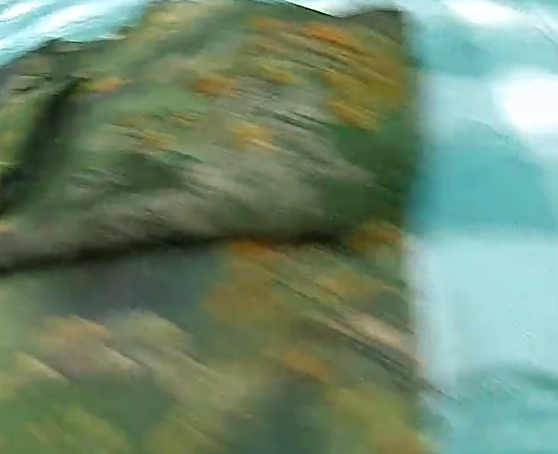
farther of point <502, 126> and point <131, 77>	point <131, 77>
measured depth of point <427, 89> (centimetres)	34.3
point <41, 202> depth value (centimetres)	26.4
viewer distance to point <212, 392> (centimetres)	17.5
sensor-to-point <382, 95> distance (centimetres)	26.9
